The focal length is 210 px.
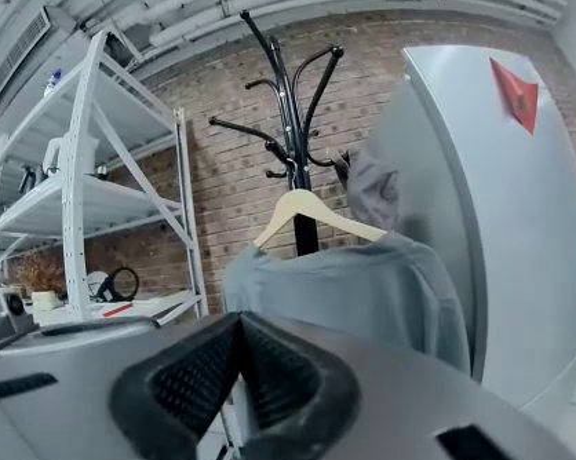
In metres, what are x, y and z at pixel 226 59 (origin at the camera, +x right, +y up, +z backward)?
(-0.341, 1.090, -1.046)

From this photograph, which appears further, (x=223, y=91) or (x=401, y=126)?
(x=223, y=91)

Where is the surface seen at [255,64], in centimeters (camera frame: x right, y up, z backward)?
(-15.0, 100.0, -103.2)

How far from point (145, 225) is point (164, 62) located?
4.032ft

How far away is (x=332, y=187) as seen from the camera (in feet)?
3.219

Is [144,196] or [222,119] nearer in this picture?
[144,196]

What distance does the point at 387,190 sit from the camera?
17.00 inches

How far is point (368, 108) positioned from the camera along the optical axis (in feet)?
3.226

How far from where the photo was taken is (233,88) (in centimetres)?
103.4

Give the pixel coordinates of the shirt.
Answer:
(356, 292)

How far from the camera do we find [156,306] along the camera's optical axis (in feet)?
2.123

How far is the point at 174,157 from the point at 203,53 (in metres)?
0.813

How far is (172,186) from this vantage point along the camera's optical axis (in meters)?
1.033

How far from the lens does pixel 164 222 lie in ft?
3.380

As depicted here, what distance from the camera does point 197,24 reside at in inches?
31.70

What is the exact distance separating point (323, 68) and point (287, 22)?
0.488 metres

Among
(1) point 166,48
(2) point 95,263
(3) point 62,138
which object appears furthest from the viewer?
(2) point 95,263

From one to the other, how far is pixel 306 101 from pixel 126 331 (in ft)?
3.903
